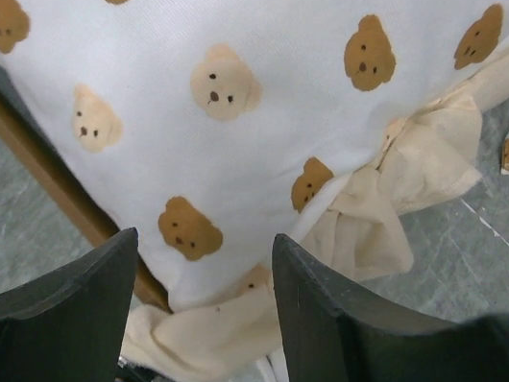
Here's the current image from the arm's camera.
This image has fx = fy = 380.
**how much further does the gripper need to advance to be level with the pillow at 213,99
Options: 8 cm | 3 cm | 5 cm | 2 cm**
8 cm

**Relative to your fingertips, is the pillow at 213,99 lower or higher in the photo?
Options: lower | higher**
higher

